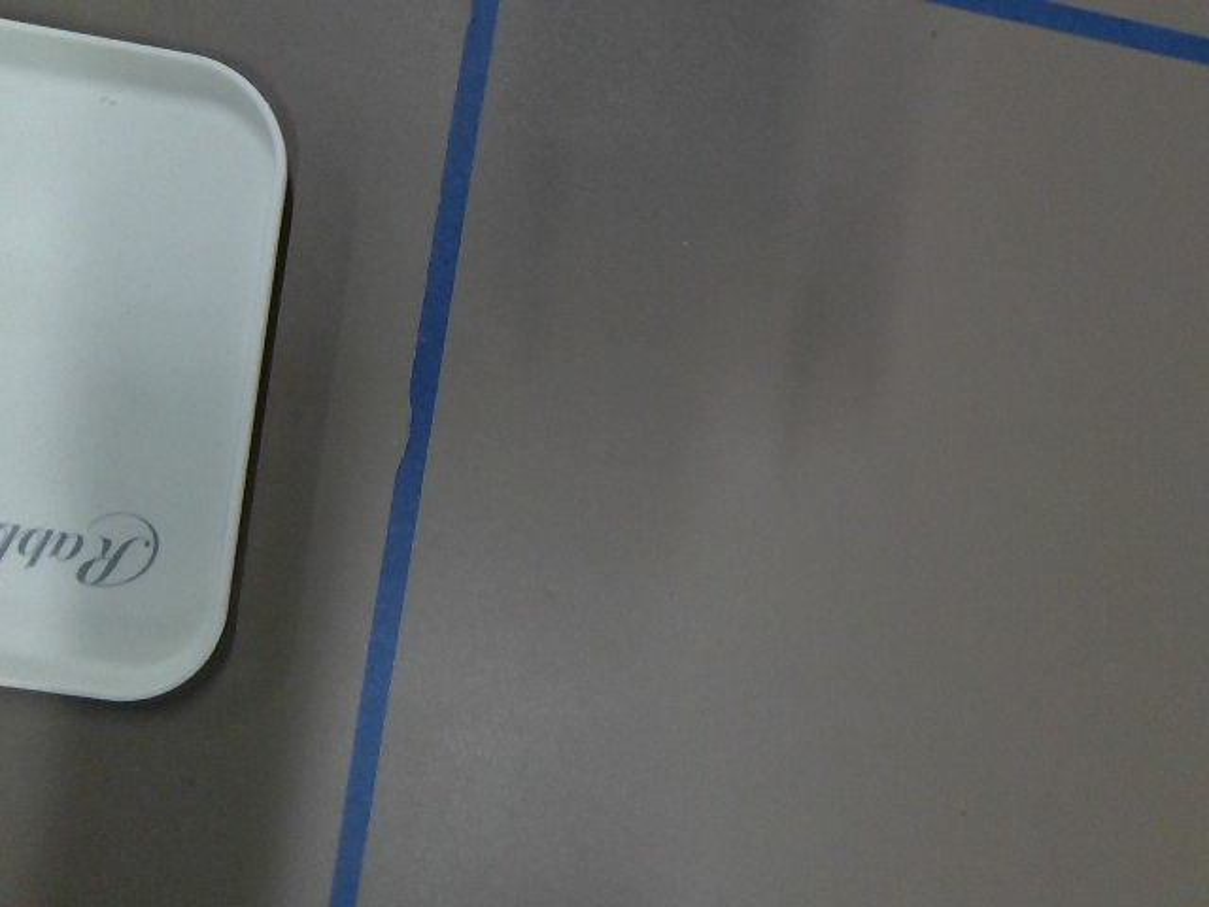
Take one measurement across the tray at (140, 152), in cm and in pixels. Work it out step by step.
Real span ≈ 22.7 cm
Edges: (142, 48), (142, 698)
Span in the image = 698 − 48 = 650 px
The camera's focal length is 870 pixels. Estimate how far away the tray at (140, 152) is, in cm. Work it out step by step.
Distance from the camera = focal length × real span ÷ span in the image = 870 × 22.7 ÷ 650 = 30.4 cm
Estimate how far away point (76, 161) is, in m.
0.300
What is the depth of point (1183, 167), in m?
0.335
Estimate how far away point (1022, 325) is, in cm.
33.5
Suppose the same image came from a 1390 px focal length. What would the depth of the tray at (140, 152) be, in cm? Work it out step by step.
Distance from the camera = focal length × real span ÷ span in the image = 1390 × 22.7 ÷ 650 = 48.5 cm
